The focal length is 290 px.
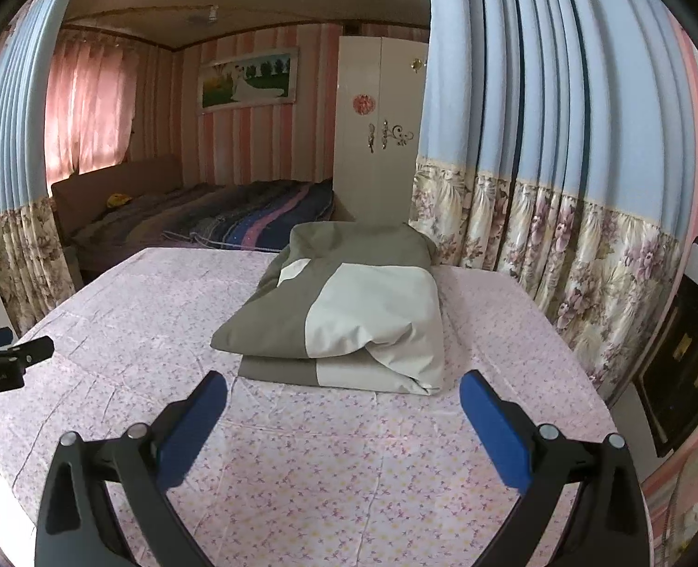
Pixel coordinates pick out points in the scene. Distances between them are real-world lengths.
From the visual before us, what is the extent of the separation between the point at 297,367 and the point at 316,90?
3309mm

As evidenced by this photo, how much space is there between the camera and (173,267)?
57.9cm

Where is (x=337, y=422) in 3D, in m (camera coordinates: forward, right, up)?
(0.269, -0.011, -0.143)

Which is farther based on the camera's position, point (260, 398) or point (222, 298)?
point (222, 298)

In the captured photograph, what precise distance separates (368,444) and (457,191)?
1.737ft

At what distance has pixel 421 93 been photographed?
7.105 feet

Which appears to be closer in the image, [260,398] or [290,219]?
[260,398]

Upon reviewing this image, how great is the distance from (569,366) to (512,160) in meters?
0.466

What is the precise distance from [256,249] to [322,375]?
1.249m

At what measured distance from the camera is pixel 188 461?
2.61 inches

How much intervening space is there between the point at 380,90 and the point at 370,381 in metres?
2.687

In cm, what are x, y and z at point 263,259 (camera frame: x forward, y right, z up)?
(63.2, -19.4, 5.5)

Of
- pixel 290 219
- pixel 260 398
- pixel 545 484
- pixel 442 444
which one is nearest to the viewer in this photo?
pixel 545 484

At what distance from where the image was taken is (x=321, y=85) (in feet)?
8.689

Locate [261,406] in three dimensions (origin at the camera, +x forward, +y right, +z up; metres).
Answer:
(0.278, -0.094, -0.133)

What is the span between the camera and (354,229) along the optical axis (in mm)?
529

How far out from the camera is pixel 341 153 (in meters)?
2.501

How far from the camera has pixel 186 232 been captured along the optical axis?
1.491m

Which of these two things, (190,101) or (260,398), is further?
(190,101)

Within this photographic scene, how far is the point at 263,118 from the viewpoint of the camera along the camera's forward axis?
285.3cm

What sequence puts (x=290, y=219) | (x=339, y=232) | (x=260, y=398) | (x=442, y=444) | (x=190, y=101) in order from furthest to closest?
(x=190, y=101) > (x=290, y=219) > (x=339, y=232) > (x=260, y=398) > (x=442, y=444)

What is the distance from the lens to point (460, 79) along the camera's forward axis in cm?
45.3

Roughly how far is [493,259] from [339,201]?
2226mm
